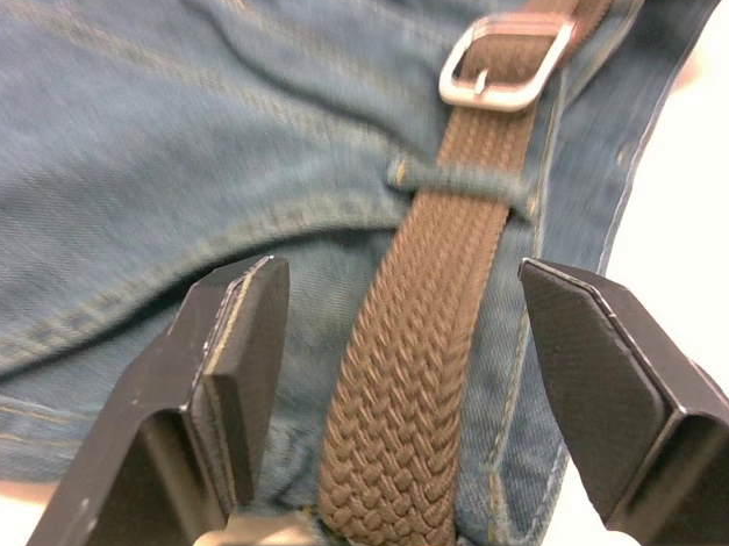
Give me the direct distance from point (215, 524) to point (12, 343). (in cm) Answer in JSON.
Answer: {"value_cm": 7.9}
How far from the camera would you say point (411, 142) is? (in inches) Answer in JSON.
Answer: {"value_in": 6.2}
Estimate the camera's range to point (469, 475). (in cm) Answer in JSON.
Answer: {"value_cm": 10.7}
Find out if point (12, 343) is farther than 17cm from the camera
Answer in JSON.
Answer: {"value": false}
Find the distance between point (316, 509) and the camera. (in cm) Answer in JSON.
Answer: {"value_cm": 10.5}
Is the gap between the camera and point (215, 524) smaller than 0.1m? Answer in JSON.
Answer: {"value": true}
